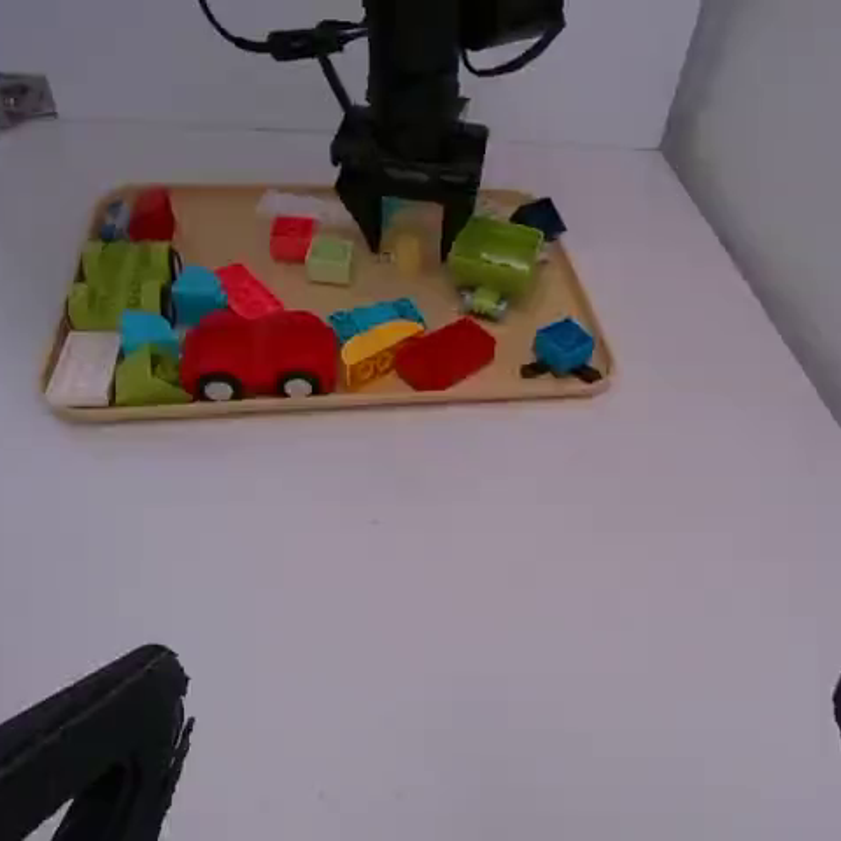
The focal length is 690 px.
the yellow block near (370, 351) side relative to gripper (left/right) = left
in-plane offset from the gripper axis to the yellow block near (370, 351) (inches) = left 4, then down 3
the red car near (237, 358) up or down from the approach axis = down
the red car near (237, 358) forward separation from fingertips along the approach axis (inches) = 13
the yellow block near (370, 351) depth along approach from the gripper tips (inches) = 14
